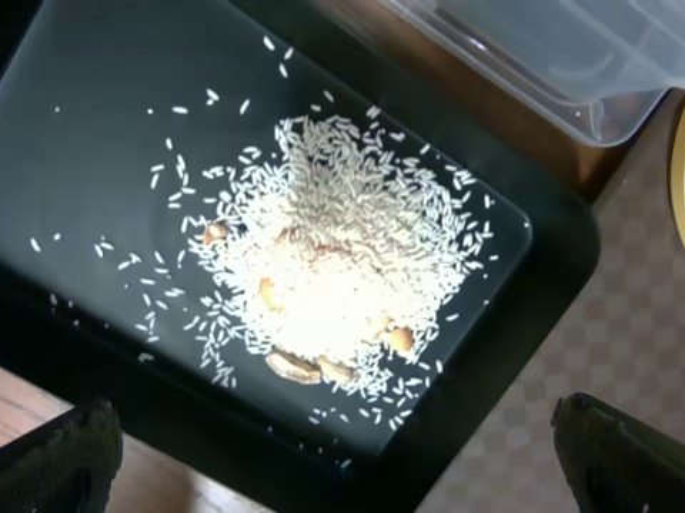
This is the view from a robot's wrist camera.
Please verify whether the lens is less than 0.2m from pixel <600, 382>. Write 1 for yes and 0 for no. 0
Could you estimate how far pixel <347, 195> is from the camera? I'd say 0.218m.
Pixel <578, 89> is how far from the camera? Roughly 0.215m.
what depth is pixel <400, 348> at The camera is 0.235m from pixel <400, 348>.
